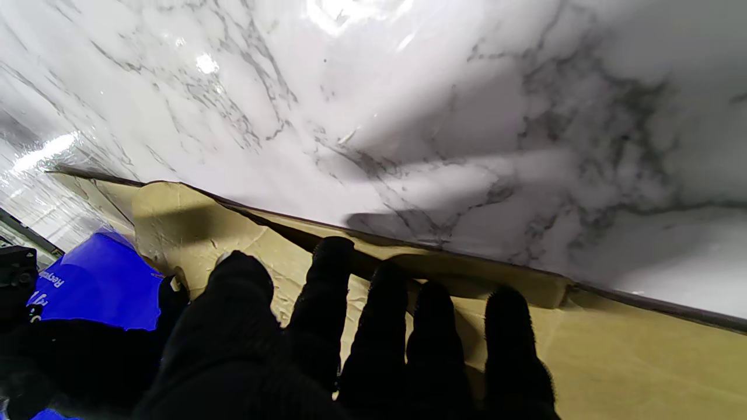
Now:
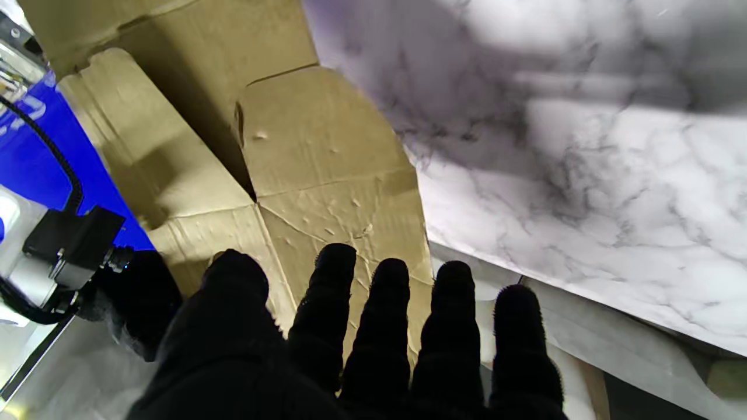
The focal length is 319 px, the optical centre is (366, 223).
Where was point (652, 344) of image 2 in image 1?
out of view
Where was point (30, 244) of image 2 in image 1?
out of view
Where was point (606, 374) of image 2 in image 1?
out of view
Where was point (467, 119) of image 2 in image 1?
hidden
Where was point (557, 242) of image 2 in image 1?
out of view
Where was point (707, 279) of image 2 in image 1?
out of view
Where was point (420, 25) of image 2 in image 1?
hidden
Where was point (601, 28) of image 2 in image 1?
hidden
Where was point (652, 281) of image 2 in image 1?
out of view
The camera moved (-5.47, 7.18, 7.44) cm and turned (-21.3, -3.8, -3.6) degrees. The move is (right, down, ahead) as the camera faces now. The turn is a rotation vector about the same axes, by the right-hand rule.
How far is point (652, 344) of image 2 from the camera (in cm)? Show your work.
Same point in image 1: out of view, so can't triangulate
Estimated depth ≈ 58.2 cm
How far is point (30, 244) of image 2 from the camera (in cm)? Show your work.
Same point in image 1: out of view, so can't triangulate
Estimated depth ≈ 17.9 cm
